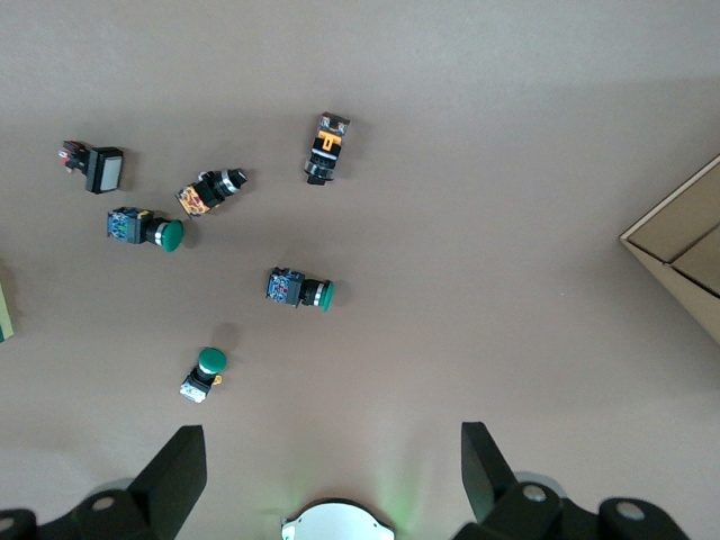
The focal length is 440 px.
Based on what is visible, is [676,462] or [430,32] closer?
[430,32]

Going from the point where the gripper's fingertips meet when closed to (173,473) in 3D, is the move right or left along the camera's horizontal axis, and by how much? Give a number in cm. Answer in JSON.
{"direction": "left", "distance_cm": 4.4}

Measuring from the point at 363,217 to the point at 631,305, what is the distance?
35.8cm

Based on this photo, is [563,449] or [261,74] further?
[563,449]

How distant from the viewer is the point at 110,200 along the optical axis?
524mm

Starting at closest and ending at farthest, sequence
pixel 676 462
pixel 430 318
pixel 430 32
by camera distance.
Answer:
pixel 430 32, pixel 430 318, pixel 676 462

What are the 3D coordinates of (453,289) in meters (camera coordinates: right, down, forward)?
(0.115, 0.023, 0.551)

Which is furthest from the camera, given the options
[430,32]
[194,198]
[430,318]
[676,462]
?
[676,462]

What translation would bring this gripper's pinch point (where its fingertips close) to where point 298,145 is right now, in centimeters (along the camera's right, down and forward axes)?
(-6.1, -20.2, 32.5)

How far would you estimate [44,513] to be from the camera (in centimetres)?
75.4

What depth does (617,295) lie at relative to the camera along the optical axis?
0.544 m

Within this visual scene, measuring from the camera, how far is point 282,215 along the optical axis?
522 millimetres

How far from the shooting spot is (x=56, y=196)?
0.524 meters

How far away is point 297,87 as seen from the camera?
18.29 inches

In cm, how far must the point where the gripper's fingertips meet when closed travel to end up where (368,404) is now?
48.4

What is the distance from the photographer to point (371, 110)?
0.471m

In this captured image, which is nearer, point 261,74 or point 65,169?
point 261,74

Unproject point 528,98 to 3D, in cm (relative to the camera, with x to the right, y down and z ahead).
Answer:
(17.6, -18.4, 45.9)

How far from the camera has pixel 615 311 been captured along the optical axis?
553 mm

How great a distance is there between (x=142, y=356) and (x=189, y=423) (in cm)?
13.0

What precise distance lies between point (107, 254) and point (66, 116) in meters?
0.167

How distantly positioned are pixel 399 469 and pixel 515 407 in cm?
20.6

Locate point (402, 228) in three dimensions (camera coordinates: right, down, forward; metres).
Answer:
(0.047, -0.051, 0.522)

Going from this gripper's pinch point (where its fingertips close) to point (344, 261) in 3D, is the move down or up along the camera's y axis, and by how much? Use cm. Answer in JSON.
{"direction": "up", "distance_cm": 7.2}

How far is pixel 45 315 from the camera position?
0.593 meters

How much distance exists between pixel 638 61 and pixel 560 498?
0.490m

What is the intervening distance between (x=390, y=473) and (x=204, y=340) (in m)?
0.353
